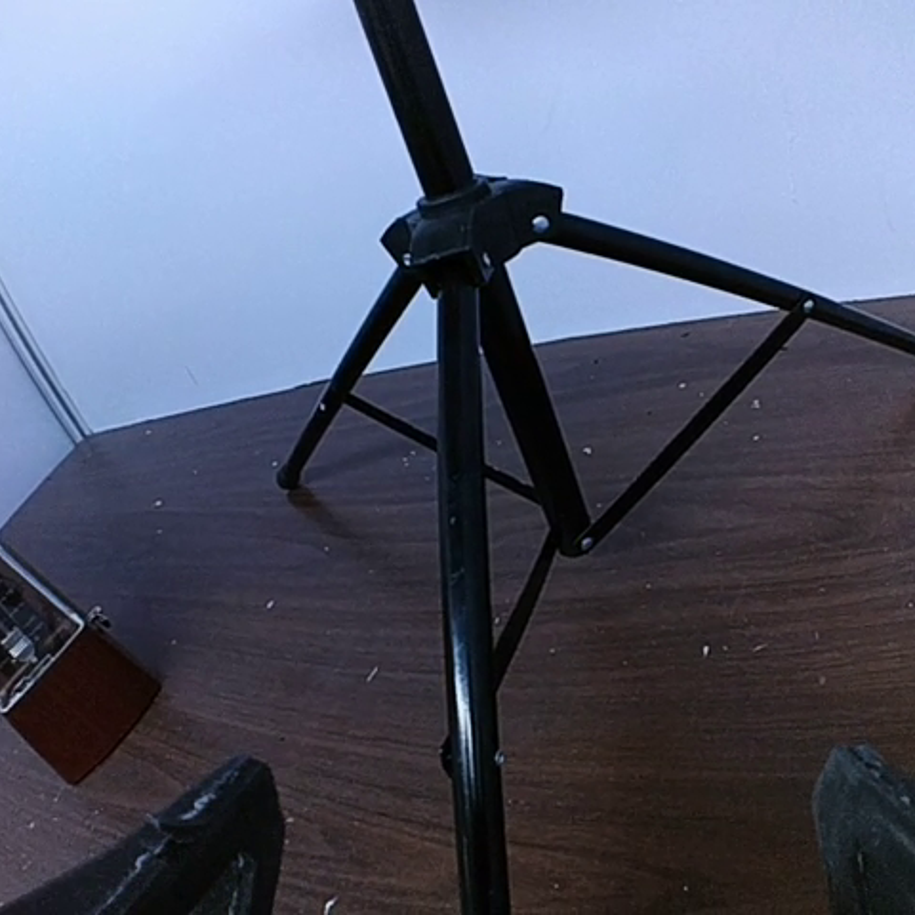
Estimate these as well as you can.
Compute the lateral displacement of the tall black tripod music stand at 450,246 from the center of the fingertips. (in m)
left 0.029

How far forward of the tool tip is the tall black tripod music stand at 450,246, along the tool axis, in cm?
13.6

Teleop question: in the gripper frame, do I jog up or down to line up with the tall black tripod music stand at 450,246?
up

